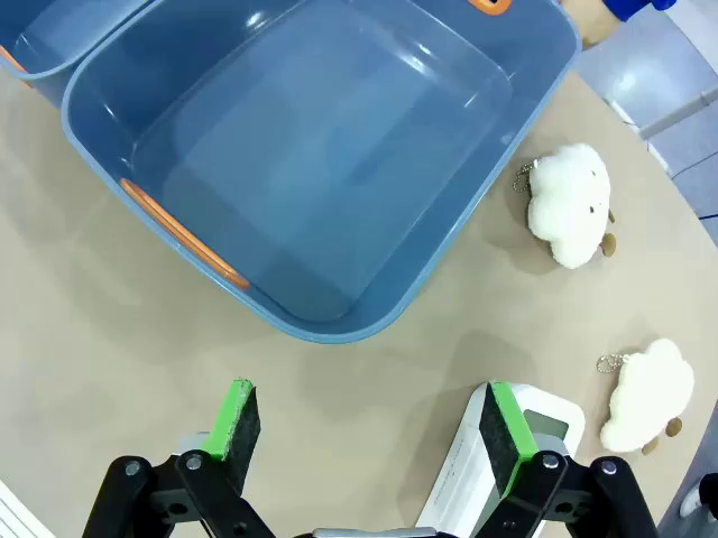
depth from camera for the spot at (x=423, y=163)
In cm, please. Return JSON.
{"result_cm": 26.9}
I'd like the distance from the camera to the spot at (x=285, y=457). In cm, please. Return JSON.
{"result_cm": 23.7}
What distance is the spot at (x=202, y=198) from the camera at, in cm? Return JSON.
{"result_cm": 24.2}
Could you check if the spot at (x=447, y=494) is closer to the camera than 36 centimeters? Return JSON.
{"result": true}
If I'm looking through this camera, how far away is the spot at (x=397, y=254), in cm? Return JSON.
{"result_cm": 24.4}
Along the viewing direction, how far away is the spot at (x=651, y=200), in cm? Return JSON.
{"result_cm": 31.4}
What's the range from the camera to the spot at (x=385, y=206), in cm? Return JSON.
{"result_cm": 26.1}
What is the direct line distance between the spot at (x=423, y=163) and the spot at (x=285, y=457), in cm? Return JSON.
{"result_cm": 21.6}
